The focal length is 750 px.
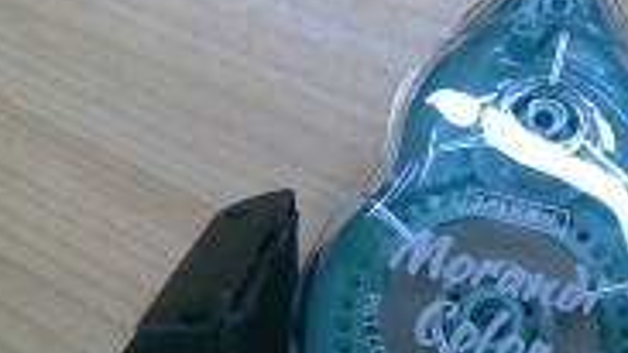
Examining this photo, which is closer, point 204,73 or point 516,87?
point 516,87

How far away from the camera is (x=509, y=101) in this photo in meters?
0.083

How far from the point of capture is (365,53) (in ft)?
0.430

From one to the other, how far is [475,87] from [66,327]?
3.00 inches

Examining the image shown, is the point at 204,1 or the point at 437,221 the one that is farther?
the point at 204,1

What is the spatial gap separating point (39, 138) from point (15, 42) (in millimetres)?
20

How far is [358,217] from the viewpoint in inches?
3.29

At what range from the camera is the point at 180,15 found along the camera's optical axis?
0.139 meters

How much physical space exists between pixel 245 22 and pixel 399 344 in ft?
0.250

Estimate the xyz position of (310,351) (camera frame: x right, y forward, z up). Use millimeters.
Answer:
(0, 83, -19)

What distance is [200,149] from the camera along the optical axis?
0.426ft

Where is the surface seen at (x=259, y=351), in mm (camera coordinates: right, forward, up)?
(-5, 77, -18)

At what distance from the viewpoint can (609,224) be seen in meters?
0.078

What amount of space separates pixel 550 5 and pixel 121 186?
0.250ft

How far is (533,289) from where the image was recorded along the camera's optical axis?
0.253 ft

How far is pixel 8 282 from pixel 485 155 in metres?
0.083

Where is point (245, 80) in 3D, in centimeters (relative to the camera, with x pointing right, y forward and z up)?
(-1.1, 13.3, 1.7)

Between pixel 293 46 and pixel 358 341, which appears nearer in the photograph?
pixel 358 341

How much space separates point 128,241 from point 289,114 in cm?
3.3

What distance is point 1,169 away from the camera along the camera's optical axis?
134 mm

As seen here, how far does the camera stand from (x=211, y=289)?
0.243 ft
